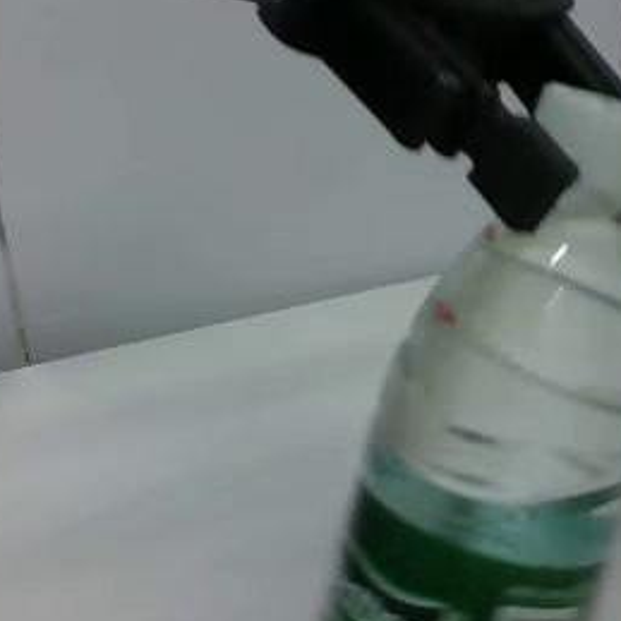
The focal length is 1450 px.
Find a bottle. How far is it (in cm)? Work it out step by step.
Location: (516, 401)
Edges: (369, 436), (618, 506)
Apparent size = sqrt((618 - 369)^2 + (506 - 436)^2) = 259 px
Real size ≈ 5.7 cm
Depth = focal length * real size / apparent size = 1450 * 5.7 / 259 = 31.9 cm
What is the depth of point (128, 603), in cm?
50.6
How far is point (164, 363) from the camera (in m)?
0.798
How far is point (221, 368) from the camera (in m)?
0.779
